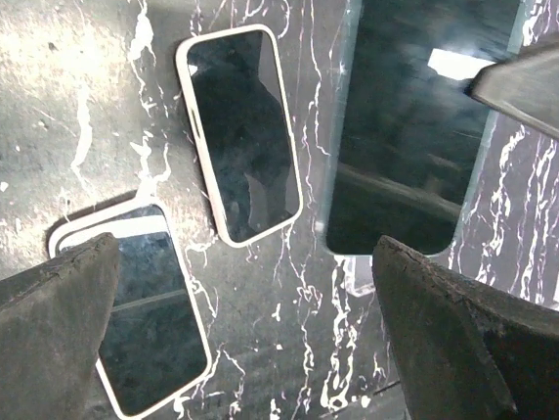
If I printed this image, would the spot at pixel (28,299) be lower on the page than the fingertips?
yes
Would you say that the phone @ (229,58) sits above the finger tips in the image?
yes
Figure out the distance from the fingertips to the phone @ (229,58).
about 17.1 centimetres
